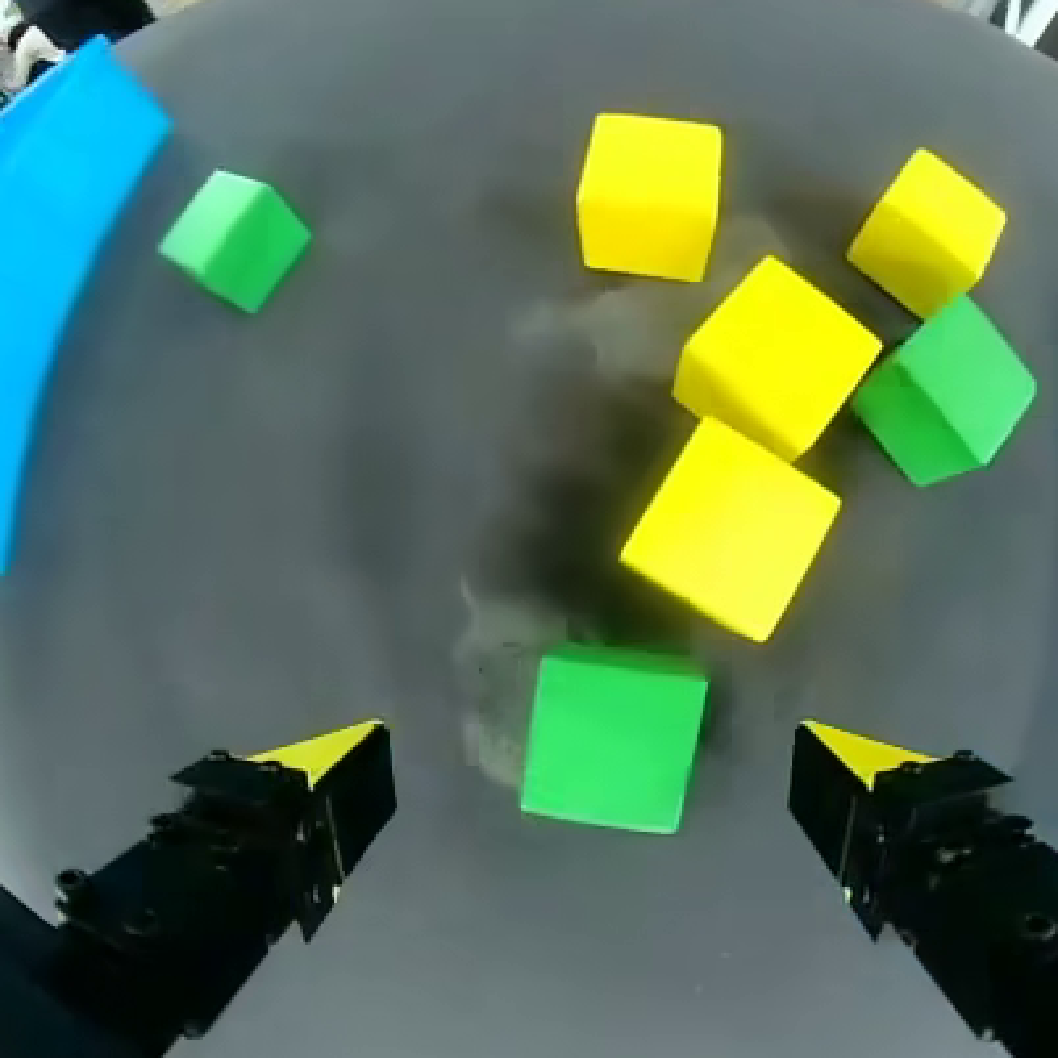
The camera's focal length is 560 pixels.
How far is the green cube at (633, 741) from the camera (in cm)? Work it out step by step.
Physical size: about 2.9 cm
Opposite edges: (530, 726), (694, 750)
Apparent size = sqrt((694 - 530)^2 + (750 - 726)^2) = 166 px
Distance from the camera = focal length * physical size / apparent size = 560 * 2.9 / 166 = 9.8 cm
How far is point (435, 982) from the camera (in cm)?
11.3
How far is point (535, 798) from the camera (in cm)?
9.1
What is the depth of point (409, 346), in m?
0.126
